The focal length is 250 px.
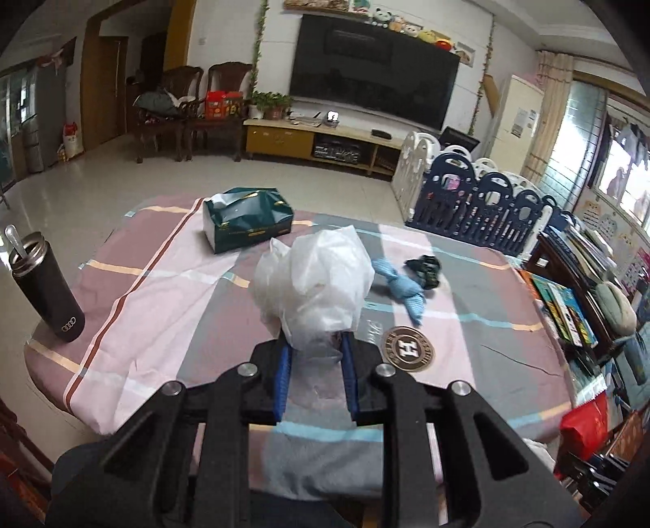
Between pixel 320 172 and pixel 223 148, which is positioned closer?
pixel 320 172

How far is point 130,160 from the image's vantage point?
6.832 feet

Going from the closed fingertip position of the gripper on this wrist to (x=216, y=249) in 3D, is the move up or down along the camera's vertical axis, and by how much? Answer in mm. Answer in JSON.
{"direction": "up", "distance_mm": 54}

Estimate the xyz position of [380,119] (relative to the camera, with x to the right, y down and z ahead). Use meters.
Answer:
(0.679, -1.474, 2.237)

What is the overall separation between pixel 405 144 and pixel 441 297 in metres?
1.893

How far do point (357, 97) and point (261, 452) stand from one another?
2689 mm

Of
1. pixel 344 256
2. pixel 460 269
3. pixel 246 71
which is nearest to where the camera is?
pixel 344 256

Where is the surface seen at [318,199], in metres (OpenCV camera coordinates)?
(0.028, -0.437, 1.747)

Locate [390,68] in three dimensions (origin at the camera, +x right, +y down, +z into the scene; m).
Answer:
(0.753, -1.911, 1.850)

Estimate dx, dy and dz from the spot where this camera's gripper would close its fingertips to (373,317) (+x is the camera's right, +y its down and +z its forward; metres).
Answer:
(0.090, 0.051, 0.235)

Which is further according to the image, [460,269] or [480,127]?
[480,127]

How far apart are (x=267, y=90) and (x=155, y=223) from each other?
7.790ft

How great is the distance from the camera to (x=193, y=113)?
190.8cm

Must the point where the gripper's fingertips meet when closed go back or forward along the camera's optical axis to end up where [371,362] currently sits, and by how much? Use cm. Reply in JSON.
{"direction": "back", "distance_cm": 4.5}

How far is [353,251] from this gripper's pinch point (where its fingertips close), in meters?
0.049

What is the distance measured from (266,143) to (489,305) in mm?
2185

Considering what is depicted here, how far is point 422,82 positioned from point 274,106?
1.524m

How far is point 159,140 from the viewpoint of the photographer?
227.3 cm

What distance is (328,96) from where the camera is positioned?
6.941ft

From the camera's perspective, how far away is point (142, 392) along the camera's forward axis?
20.5cm

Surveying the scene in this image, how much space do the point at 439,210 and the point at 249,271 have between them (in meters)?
1.537

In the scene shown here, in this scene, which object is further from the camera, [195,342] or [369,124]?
[369,124]

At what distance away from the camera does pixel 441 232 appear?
1633mm

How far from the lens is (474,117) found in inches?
81.08

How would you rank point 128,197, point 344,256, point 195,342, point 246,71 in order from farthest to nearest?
point 246,71, point 128,197, point 195,342, point 344,256

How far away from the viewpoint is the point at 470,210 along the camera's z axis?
148.5 cm

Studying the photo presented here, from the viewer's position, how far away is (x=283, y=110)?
205.8 centimetres
